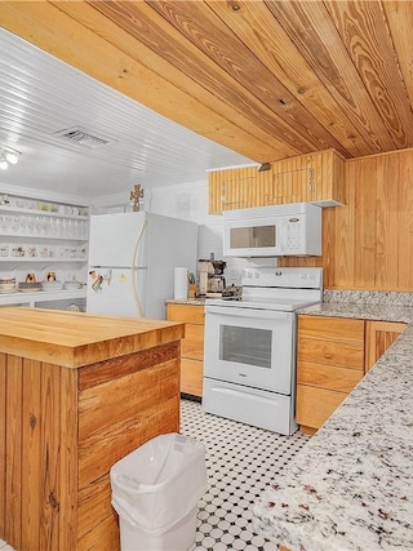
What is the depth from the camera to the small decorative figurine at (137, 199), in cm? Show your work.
Edge pixels: (136, 183), (136, 212)
Real size parallel to the image plane ≈ 30.9 cm
Size in the image = 212 - 183 = 29 px
Focal length ≈ 360 px
Depth = focal length * real size / size in the image = 360 * 30.9 / 29 = 383.6 cm
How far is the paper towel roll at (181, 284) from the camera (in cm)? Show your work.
Edge pixels: (181, 267), (180, 301)
Real size parallel to the image plane ≈ 33.7 cm
Size in the image = sqrt((181 - 180)^2 + (301 - 267)^2) = 34 px
Depth = focal length * real size / size in the image = 360 * 33.7 / 34 = 356.8 cm
